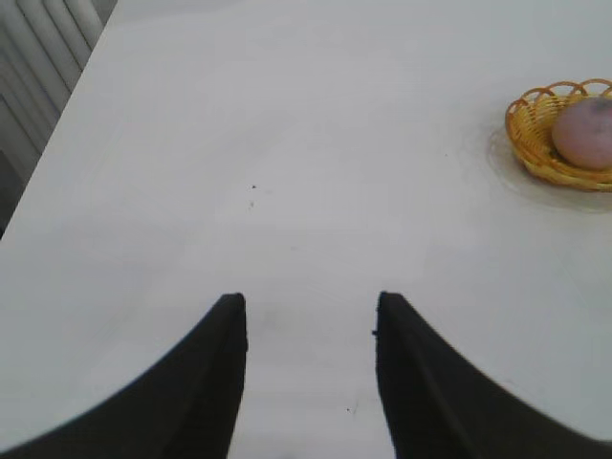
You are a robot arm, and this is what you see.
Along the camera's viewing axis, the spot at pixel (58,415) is 318 millimeters out.
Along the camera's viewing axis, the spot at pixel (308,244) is 394 millimeters out.
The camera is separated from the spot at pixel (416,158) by 450 millimeters.
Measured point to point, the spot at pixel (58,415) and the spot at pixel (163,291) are 102 millimeters apart.
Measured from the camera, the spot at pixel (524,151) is 411 millimeters away.
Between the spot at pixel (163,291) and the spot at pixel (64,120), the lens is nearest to the spot at pixel (163,291).
